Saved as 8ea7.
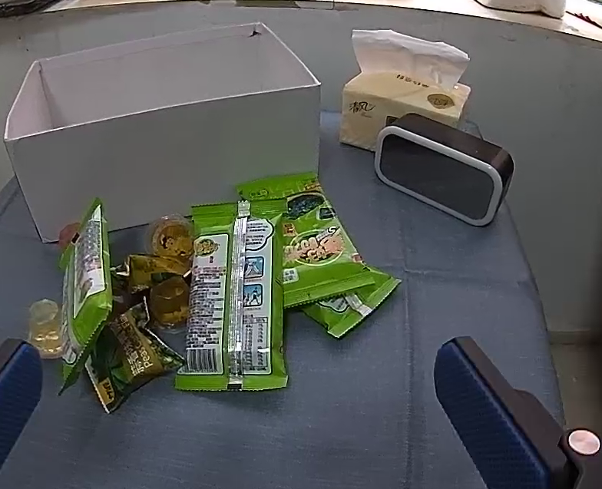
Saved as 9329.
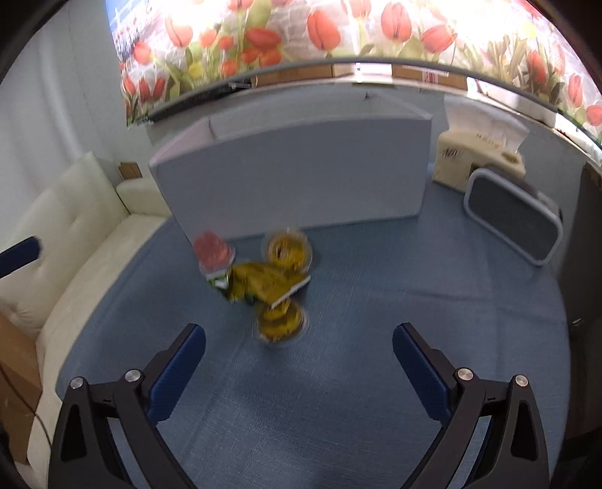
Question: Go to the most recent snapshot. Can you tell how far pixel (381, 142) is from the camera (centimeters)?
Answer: Roughly 18.1 cm.

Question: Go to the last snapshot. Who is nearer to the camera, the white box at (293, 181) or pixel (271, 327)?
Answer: Pixel (271, 327).

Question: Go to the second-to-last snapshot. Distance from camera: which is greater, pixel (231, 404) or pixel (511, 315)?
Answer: Pixel (511, 315).

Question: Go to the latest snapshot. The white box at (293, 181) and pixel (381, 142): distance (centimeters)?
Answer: Roughly 9.1 cm.

